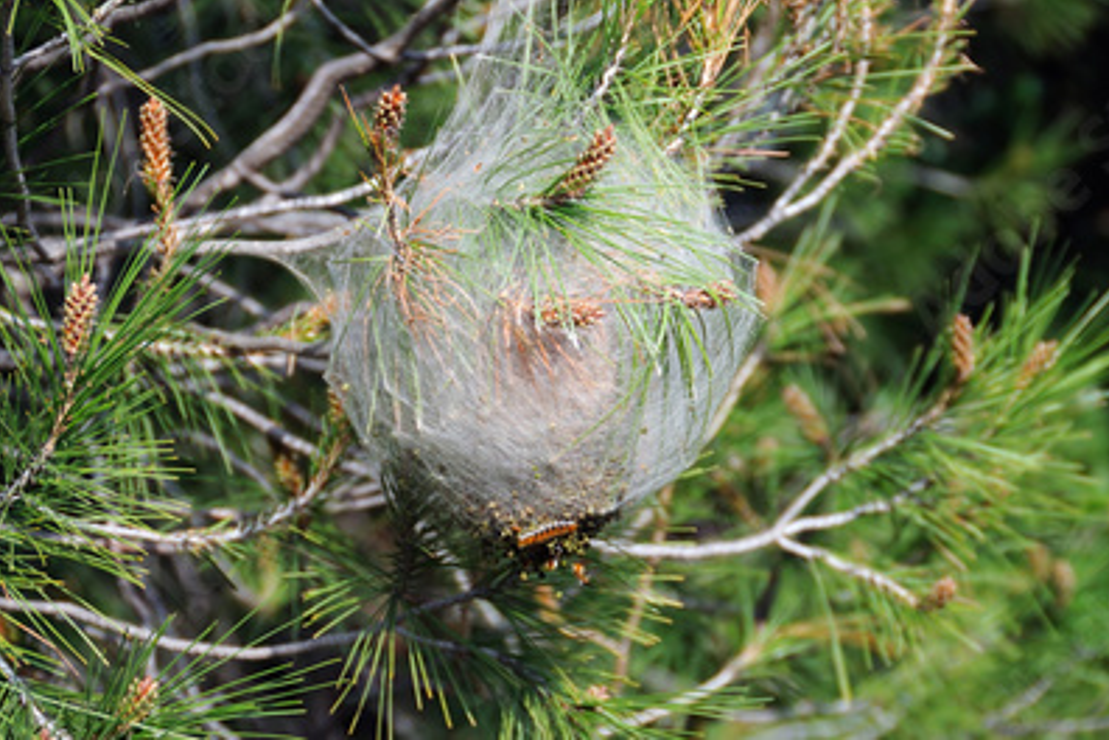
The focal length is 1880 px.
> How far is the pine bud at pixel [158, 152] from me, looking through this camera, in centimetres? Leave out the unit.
63.1
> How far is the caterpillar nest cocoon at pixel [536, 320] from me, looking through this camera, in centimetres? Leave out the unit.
59.6
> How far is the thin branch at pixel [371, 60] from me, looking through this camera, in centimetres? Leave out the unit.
79.7
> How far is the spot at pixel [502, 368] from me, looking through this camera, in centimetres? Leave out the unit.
63.0
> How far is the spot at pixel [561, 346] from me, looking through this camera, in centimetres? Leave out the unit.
62.9
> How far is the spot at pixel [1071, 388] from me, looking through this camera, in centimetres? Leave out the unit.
79.8
